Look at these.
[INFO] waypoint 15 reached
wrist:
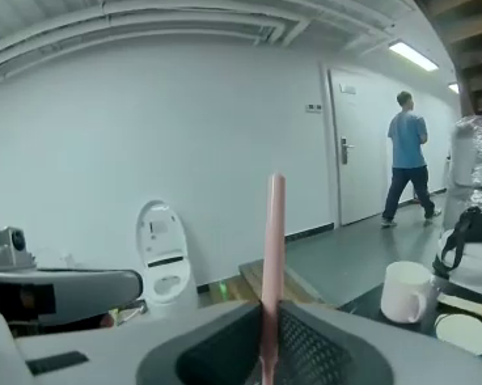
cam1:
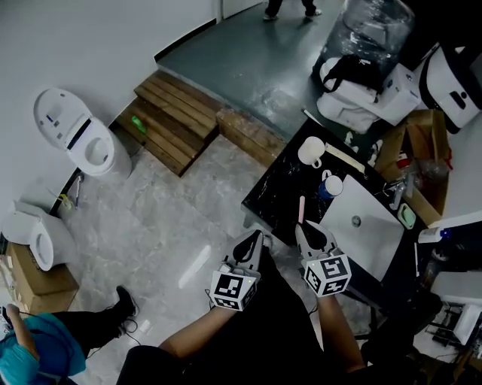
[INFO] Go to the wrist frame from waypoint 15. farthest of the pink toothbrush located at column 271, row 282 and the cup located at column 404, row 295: The cup
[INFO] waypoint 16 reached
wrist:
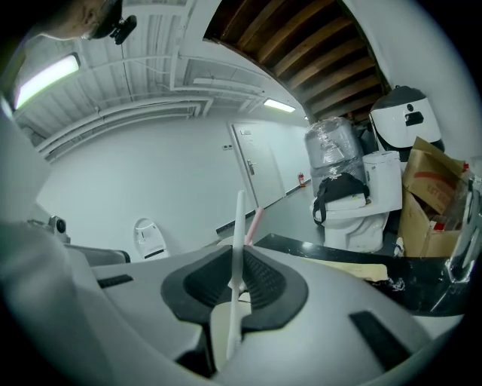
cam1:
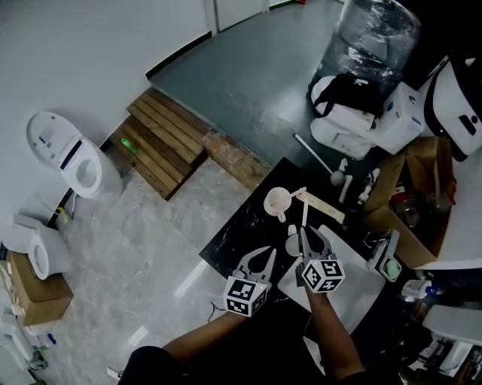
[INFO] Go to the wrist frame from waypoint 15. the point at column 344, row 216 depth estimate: 2.3 m
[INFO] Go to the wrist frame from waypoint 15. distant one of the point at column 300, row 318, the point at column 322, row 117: The point at column 322, row 117
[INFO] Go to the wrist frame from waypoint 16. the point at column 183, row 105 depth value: 1.5 m
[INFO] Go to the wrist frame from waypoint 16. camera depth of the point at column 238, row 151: 2.3 m
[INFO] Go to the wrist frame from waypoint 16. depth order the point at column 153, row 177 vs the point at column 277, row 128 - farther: The point at column 277, row 128
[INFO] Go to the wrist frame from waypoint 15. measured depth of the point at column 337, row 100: 2.1 m
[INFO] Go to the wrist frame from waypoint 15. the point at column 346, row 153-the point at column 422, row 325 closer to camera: The point at column 422, row 325
